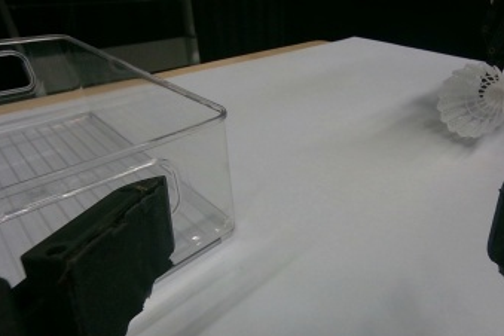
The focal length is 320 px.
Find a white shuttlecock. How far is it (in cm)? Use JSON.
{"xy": [476, 92], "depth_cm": 30.8}
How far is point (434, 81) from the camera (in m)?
0.469
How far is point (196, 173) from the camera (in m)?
0.162
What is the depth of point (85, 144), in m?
0.288
